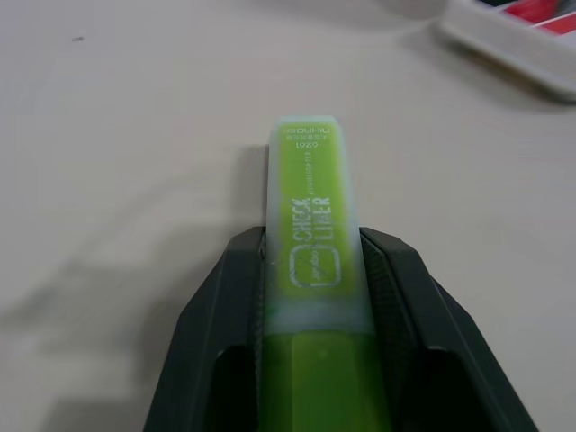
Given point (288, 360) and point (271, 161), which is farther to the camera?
point (271, 161)

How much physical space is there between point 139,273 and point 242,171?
0.050 meters

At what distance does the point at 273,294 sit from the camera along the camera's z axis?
82mm

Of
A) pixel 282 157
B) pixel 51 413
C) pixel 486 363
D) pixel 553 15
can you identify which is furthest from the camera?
pixel 553 15

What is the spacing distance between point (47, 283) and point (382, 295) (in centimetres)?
9.3

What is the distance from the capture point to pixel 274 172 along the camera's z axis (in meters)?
0.110

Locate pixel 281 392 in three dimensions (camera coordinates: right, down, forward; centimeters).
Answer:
(-0.1, 3.5, 7.0)

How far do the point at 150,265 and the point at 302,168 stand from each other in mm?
54

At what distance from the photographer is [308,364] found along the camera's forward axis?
0.072m

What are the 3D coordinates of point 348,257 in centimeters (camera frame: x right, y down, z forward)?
(1.5, 1.0, 8.8)

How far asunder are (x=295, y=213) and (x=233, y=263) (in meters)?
0.027

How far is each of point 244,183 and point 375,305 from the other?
67mm

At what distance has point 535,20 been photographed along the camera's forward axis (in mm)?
169

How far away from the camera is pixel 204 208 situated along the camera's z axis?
0.119 m

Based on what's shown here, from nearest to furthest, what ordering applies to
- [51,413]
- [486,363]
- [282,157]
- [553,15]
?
[486,363], [51,413], [282,157], [553,15]

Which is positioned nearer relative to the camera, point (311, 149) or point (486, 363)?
point (486, 363)

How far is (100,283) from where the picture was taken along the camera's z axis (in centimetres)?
10.1

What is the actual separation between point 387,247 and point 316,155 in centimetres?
4.4

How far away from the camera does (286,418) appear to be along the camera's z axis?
0.220ft

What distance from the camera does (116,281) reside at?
0.102 meters

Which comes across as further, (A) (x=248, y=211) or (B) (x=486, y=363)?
(A) (x=248, y=211)

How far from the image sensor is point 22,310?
0.096 meters

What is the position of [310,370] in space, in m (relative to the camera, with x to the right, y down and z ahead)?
(0.005, 0.031, 0.072)
